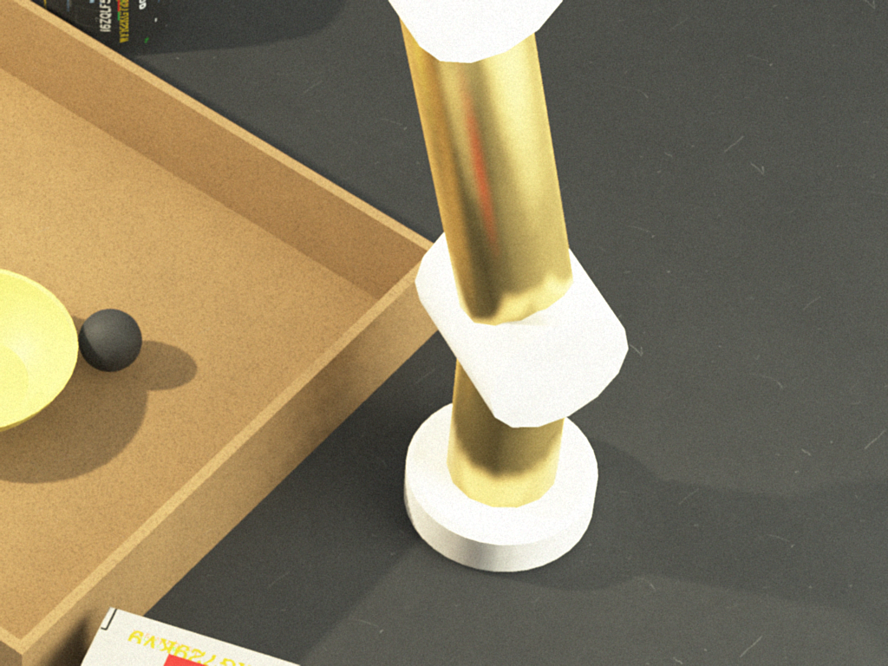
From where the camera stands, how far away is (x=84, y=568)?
2187 mm

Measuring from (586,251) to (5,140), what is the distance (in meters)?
0.392

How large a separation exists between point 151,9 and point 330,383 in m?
0.360

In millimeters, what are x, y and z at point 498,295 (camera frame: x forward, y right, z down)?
(2041, 30, -21)

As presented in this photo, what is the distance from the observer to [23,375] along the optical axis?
7.469ft

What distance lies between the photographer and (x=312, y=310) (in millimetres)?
2332

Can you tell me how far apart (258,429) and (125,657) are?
0.582 ft

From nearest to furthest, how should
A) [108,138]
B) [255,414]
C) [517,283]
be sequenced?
[517,283] → [255,414] → [108,138]

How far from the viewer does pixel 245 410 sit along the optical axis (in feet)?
7.463

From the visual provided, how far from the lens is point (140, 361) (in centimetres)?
229.5

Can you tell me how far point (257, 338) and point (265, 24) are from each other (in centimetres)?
28.6

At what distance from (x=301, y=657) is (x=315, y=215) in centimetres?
31.7

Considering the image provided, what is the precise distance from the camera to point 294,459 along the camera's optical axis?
2243 millimetres

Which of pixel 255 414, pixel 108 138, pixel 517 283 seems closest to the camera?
pixel 517 283

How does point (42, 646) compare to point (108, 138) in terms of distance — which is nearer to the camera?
point (42, 646)

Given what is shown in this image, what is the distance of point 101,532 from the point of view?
220.5 centimetres

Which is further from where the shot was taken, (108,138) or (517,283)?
(108,138)

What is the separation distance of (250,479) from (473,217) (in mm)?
297

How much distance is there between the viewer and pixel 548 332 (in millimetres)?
2052

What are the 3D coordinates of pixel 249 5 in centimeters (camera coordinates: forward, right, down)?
(251.3, -13.4, -22.6)

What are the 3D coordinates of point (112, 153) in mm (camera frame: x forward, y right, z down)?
(2410, -219, -118)

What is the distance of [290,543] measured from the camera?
2.213m
